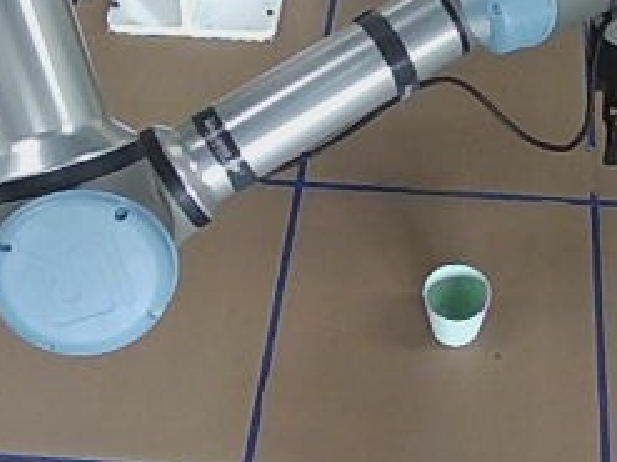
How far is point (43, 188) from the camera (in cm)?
58.8
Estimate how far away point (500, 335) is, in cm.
112.2
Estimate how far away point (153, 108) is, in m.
1.332
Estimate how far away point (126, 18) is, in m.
1.415
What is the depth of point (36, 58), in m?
0.591
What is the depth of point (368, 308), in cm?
114.0
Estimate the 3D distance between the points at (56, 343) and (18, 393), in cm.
53.6
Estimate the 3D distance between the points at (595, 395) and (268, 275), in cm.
42.8
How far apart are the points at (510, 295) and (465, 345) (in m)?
0.089
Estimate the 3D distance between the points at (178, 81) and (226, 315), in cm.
41.0
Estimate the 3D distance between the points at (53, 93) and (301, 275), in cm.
59.7
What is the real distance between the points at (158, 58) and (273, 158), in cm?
68.5
